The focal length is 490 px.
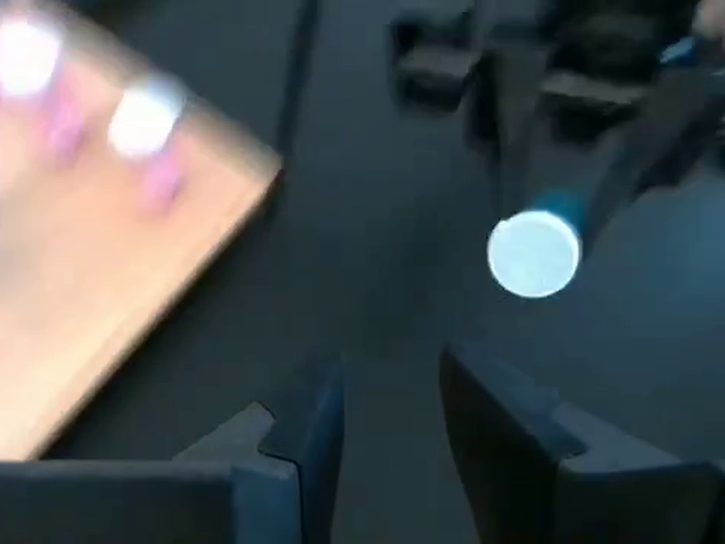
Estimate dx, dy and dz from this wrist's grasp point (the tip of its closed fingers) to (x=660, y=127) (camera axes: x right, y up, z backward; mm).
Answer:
(104, 74, -75)

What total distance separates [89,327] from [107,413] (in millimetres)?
59

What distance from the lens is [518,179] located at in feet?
0.66

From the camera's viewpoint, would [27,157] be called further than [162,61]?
No

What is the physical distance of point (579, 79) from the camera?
21.3cm

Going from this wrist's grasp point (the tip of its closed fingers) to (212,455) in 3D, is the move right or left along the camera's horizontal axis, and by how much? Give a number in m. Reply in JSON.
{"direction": "left", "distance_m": 0.024}

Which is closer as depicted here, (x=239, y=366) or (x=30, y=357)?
(x=30, y=357)

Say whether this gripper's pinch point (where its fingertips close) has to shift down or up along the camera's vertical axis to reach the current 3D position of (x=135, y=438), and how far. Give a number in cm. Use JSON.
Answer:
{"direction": "down", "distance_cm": 6.9}

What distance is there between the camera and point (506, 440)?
7.1 cm

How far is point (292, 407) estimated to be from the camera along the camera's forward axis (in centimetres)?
7.0

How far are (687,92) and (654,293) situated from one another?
0.24 meters

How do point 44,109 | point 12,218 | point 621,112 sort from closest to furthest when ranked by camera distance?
point 621,112, point 12,218, point 44,109

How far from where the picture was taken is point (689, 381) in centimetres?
36.2

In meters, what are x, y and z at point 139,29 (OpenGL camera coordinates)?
(-0.159, 0.173, -0.342)

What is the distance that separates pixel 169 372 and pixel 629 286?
333 mm

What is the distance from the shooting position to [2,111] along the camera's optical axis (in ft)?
0.82

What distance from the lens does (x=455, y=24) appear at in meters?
0.23

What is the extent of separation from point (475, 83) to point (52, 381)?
24.1 cm

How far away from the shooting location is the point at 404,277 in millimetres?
332

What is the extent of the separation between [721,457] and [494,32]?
333 mm

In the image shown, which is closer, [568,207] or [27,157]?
[568,207]

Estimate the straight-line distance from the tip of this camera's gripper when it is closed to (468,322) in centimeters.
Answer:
23.3

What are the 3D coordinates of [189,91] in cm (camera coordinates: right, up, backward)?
(-12.1, 12.6, -33.6)

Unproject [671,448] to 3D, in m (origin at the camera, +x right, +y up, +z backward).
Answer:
(0.212, -0.121, -0.340)

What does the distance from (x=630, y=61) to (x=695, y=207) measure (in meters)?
0.28

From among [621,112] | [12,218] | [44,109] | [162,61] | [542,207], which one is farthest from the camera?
[162,61]

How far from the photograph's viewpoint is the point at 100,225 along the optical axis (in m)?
0.24
